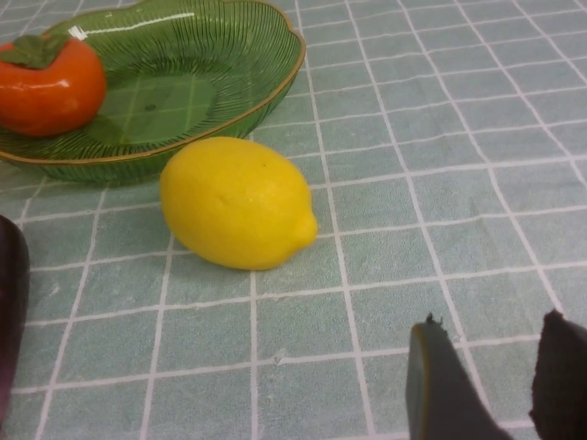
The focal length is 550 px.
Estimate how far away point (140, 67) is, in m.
0.493
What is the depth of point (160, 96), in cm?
46.0
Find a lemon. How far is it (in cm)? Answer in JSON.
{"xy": [236, 201], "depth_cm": 26.2}
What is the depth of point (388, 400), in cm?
24.0
